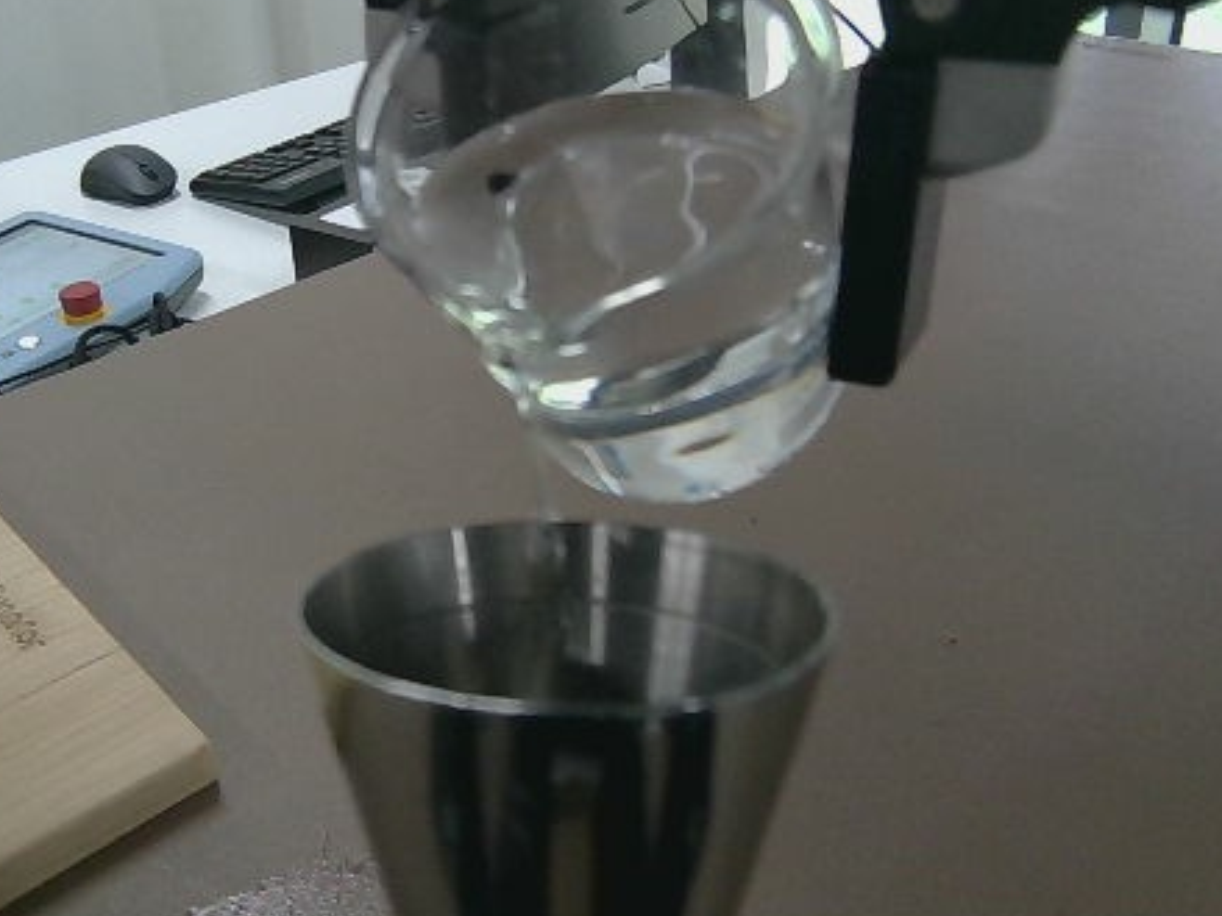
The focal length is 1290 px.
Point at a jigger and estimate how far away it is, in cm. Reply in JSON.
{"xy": [619, 747], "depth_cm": 15.4}
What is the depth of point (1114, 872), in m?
0.370
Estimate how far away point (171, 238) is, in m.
1.141
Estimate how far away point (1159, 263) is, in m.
0.721
